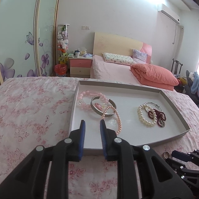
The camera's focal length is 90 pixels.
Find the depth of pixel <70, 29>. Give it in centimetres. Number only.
155.0
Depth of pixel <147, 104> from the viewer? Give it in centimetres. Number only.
28.4
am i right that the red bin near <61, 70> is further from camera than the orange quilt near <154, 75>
Yes.
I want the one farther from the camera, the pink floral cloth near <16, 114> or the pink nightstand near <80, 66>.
pink nightstand
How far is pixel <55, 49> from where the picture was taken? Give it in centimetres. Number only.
175.0
